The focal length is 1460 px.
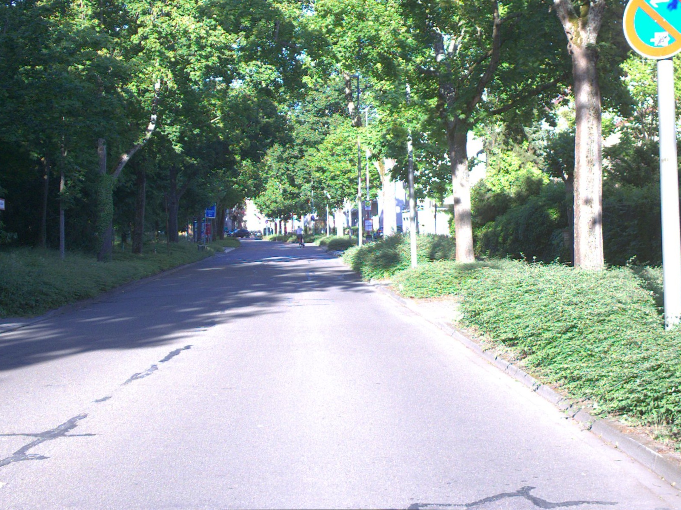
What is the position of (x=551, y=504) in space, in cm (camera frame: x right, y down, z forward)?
(117, 138, 811)

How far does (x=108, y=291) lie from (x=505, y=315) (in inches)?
764

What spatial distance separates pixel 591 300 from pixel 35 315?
1618cm

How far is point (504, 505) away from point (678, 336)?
11.9ft

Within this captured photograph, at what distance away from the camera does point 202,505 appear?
814 cm

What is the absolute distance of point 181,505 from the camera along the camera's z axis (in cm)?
815

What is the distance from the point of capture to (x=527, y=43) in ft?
95.3

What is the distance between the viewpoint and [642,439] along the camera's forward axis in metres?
9.93

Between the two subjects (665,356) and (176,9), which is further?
(176,9)

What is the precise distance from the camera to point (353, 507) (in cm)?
807

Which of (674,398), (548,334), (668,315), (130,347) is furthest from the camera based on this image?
(130,347)

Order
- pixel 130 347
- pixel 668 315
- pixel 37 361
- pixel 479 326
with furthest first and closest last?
pixel 479 326 → pixel 130 347 → pixel 37 361 → pixel 668 315

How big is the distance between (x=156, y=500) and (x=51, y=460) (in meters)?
1.79

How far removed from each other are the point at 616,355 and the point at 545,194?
3640 cm

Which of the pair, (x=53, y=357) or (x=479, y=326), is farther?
(x=479, y=326)

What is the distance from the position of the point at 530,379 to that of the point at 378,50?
58.5 ft

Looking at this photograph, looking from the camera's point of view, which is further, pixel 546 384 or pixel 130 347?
pixel 130 347

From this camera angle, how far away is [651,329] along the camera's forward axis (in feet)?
39.3

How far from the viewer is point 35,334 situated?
22.7 m

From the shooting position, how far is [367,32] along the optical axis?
31.0 metres

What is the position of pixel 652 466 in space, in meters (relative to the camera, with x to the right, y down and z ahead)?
(2.00, 1.35, 9.38)

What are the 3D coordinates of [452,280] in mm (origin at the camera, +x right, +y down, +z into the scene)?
(2269, 517, 29637)

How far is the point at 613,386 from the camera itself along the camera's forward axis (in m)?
11.6
